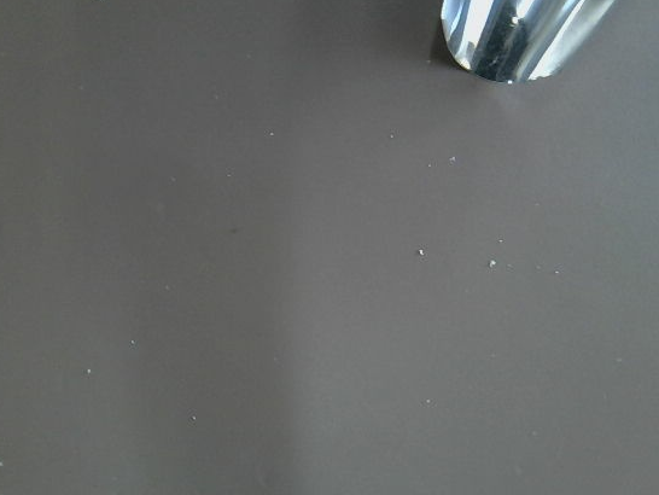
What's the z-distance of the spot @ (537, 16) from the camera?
about 27.9 centimetres
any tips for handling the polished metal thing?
go gently so it doesn't get scratched
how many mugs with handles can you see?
none
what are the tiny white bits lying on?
a dark grey surface
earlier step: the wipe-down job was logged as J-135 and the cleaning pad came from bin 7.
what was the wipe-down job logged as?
it was logged as J-135.
